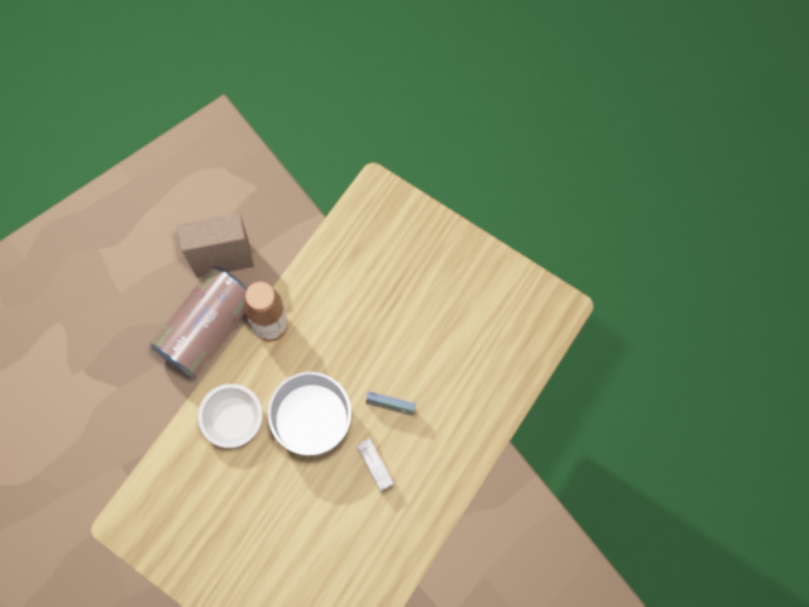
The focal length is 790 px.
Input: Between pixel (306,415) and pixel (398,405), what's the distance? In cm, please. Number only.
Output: 11.1
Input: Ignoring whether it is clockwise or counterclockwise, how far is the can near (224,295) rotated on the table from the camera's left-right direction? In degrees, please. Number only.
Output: 56
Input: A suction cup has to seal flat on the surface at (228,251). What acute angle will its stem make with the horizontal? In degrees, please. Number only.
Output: 0
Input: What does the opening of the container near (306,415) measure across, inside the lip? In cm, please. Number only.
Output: 8.8
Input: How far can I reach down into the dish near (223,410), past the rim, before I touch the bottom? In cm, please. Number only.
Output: 2.3
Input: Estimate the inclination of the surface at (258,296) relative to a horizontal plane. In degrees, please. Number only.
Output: 0
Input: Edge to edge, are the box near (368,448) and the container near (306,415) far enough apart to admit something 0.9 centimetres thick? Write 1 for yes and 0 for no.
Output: 1
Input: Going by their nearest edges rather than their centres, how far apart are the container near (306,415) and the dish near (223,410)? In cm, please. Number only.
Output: 1.2
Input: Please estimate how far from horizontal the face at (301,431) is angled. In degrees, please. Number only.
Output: 0
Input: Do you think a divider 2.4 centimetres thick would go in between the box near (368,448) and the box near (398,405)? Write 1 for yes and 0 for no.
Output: 1
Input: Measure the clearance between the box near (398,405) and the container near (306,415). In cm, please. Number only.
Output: 2.2
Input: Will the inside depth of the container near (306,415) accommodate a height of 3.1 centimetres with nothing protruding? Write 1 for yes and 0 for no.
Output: 1
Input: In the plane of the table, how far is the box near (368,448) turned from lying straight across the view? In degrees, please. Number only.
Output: 61
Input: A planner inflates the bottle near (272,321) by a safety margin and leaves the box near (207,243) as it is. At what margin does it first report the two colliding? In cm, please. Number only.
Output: 5.6
